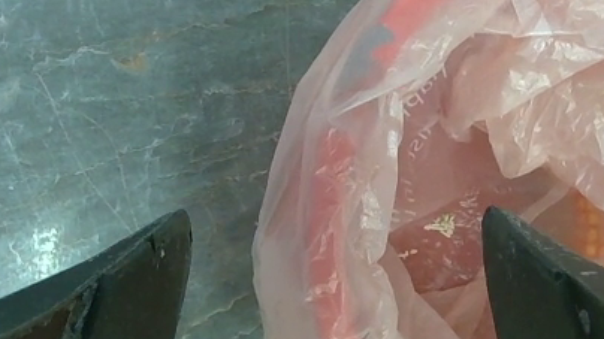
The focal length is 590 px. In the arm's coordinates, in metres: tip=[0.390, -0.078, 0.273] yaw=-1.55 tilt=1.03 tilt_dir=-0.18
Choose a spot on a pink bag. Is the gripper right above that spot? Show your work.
Pink bag: pixel (564, 70)
Going straight down, the gripper lands at: (293, 227)
Gap right in the picture ≈ 0.127 m
Gap up in the picture ≈ 0.067 m
Picture right, in the arm's axes = (cos(yaw), sin(yaw)) = (cos(-1.55), sin(-1.55)) = (0.021, -1.000)
Picture up, in the arm's axes = (-sin(yaw), cos(yaw)) = (1.000, 0.021)
Move = gap right · picture right + gap up · picture up = 0.127 · (0.021, -1.000) + 0.067 · (1.000, 0.021) = (0.070, -0.126) m
New position = tip + move = (0.390, -0.078) + (0.070, -0.126) = (0.460, -0.204) m
Distance to move = √(0.070² + (-0.126)²) = 0.144 m
Lined up (within 0.02 m)? 0.144 ≥ 0.02, so no
